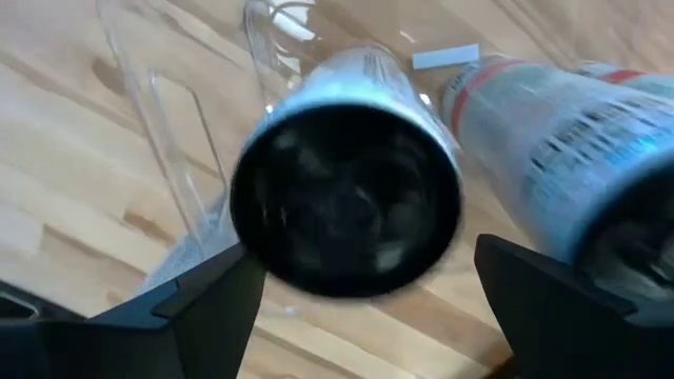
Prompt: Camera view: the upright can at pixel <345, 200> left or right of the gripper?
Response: Easy: left.

